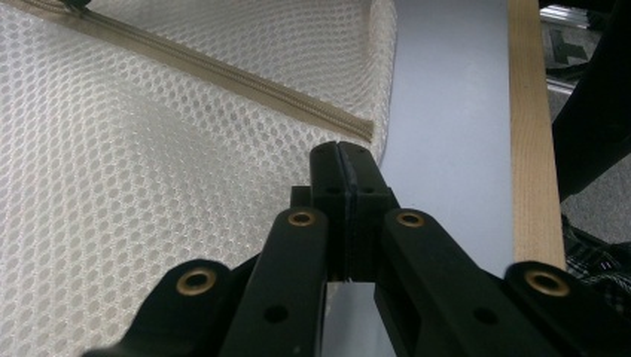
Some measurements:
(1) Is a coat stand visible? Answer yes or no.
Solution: no
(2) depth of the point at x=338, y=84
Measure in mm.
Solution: 130 millimetres
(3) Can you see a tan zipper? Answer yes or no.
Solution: yes
